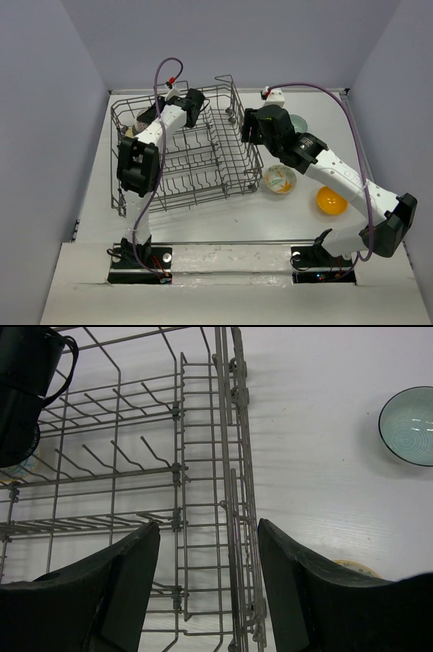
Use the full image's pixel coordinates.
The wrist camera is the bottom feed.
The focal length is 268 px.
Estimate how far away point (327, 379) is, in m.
0.439
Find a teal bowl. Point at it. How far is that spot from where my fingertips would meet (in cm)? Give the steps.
Where the fingertips would meet: at (208, 526), depth: about 14.9 cm
Teal bowl: at (412, 425), depth: about 37.5 cm
Ahead = object depth - fingertip depth = 37.5 - 14.9 = 22.6 cm
Right of the fingertips: about 28.2 cm
Down from the fingertips: about -11.3 cm
Straight-line distance = sqrt(ahead^2 + right^2 + down^2) = sqrt(22.6^2 + 28.2^2 + (-11.3)^2) = 37.9 cm
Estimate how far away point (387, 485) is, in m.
0.386
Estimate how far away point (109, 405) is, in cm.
49.3
